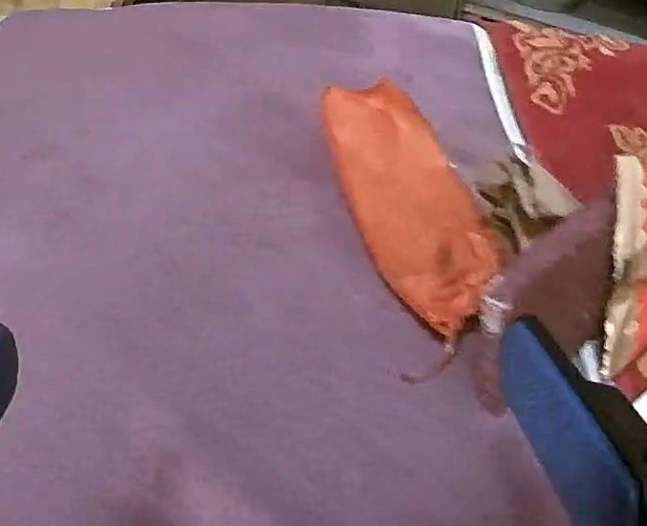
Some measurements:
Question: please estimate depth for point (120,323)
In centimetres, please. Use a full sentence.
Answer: The camera depth at point (120,323) is 20.8cm.

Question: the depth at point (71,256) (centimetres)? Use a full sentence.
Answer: The distance from the camera to point (71,256) is 22.7cm.

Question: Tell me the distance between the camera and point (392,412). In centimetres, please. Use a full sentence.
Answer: From the lens, point (392,412) is about 19.5cm away.

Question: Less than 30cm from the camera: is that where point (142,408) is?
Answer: yes

